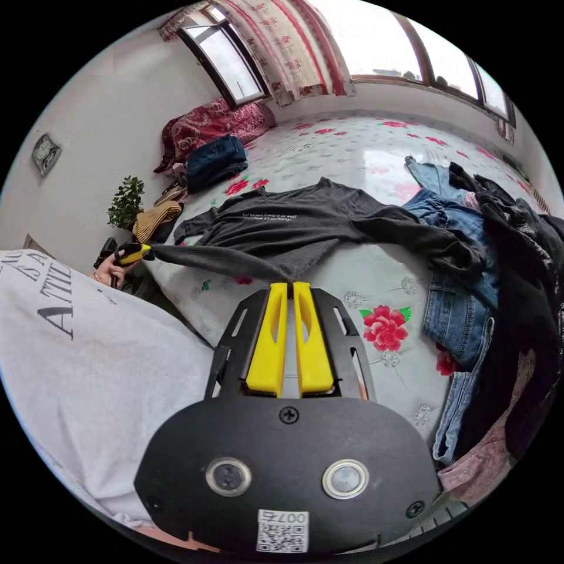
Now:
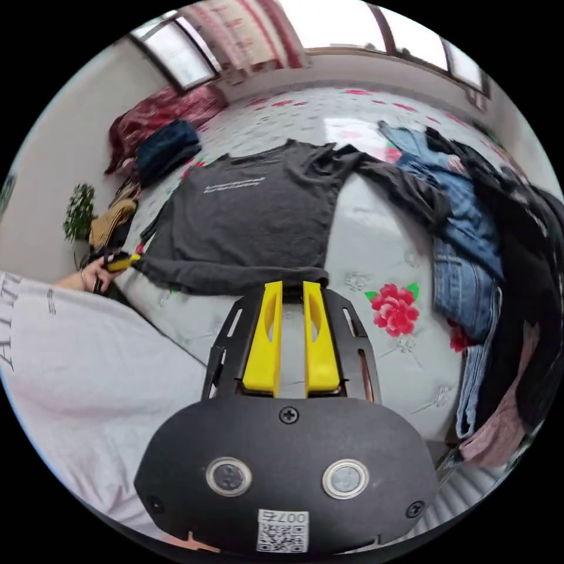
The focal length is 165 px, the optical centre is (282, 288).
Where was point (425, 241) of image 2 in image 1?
[424, 272]
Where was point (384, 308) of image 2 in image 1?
[375, 325]
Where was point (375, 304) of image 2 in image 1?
[367, 321]
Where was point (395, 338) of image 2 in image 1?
[381, 352]
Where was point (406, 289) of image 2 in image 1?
[398, 311]
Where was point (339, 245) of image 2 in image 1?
[345, 268]
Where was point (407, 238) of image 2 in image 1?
[407, 267]
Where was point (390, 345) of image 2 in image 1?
[375, 357]
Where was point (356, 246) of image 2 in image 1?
[359, 271]
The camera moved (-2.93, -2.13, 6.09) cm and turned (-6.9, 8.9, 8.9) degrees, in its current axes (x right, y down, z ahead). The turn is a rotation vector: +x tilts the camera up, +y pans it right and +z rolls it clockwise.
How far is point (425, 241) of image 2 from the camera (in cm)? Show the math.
Match in image 1: (424, 272)
Lens distortion: too large to triangulate
Depth ~ 22.5 cm
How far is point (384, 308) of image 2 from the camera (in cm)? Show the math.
Match in image 1: (375, 325)
Lens distortion: too large to triangulate
Depth ~ 21.9 cm
